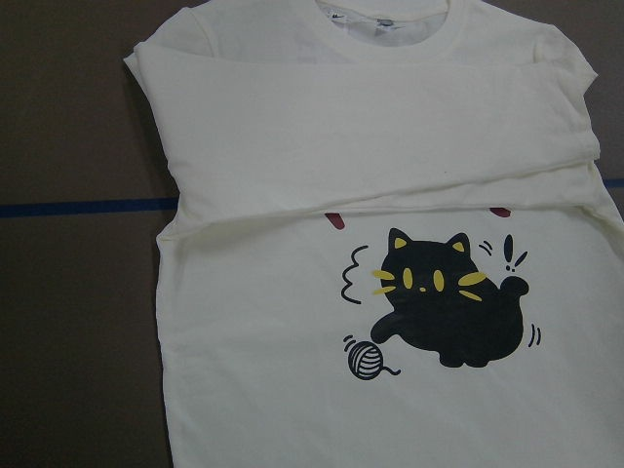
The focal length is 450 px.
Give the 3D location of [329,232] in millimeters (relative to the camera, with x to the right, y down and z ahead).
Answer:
(15, -4, 399)

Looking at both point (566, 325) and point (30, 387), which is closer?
point (30, 387)

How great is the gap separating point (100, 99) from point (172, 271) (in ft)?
0.52

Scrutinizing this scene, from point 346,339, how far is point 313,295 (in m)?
0.05

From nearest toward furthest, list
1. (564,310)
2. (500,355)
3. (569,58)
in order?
(500,355) → (564,310) → (569,58)

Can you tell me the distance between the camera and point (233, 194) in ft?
1.26

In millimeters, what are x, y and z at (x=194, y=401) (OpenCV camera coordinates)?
(-88, 123, 340)

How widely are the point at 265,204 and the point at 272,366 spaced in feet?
0.44

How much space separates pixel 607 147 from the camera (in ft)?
1.68

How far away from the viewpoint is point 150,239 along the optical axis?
14.22 inches

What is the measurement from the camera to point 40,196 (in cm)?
34.7

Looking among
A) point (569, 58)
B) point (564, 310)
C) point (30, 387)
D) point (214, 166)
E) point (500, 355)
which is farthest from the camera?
point (569, 58)

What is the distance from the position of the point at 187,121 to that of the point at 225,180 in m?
0.06

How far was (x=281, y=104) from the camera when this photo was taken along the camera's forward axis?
1.372 ft

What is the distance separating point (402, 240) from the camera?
416 millimetres

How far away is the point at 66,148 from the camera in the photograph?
0.36m

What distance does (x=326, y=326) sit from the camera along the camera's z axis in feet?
1.24

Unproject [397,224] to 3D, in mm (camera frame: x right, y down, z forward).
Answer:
(78, -11, 418)

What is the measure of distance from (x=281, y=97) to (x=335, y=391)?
26.3 cm

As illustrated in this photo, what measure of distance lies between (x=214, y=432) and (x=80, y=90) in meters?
0.29

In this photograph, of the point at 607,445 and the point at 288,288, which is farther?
the point at 607,445

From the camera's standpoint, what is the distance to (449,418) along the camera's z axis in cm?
38.6

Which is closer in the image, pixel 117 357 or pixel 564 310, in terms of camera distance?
pixel 117 357
